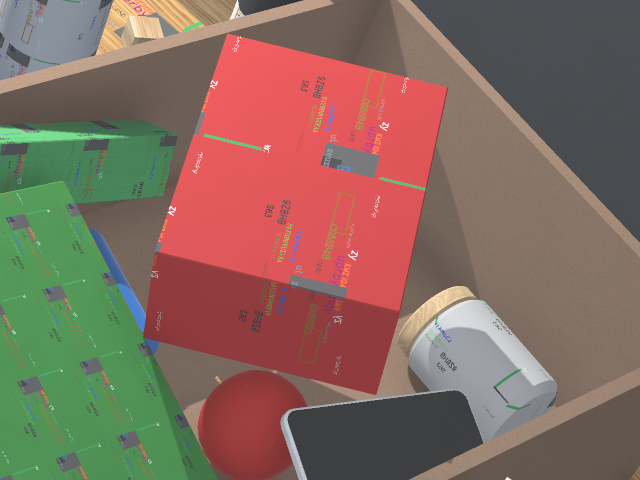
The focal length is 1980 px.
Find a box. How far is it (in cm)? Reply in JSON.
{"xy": [296, 215], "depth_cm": 127.9}
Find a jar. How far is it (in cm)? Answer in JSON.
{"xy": [476, 361], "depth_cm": 145.2}
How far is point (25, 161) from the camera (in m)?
1.32
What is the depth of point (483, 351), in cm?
145.4
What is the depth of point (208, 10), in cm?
316.7
